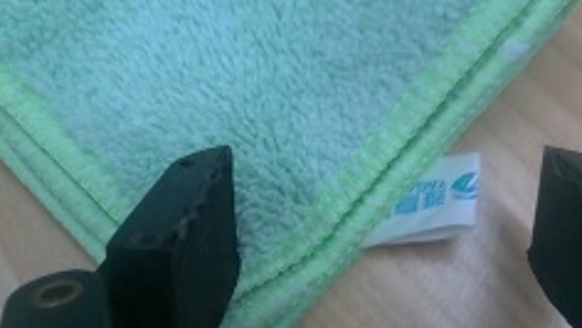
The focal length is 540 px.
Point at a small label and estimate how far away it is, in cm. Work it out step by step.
Location: (432, 203)
Edges: (412, 191), (457, 233)
Span in the image = √((457 − 412)² + (233 − 191)²) = 62 px
Real span ≈ 1.3 cm
Depth = focal length × real span ÷ span in the image = 540 × 1.3 ÷ 62 = 11.3 cm
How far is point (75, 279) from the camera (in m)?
0.07
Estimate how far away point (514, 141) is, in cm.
12.5
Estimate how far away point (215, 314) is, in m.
0.08
